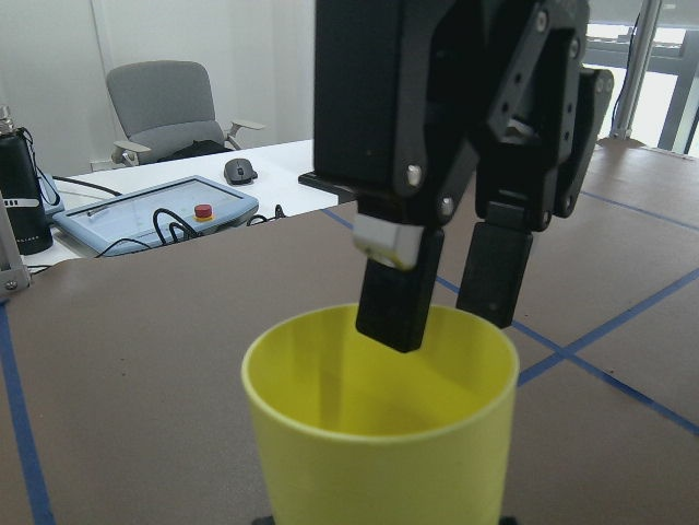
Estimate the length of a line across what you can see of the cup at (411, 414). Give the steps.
True size ≈ 6.4 cm
Edges: (251, 414), (512, 414)
Size in the image = 512 - 251 = 261 px
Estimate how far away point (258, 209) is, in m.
0.975
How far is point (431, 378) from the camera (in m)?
0.163
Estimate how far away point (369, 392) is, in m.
0.170
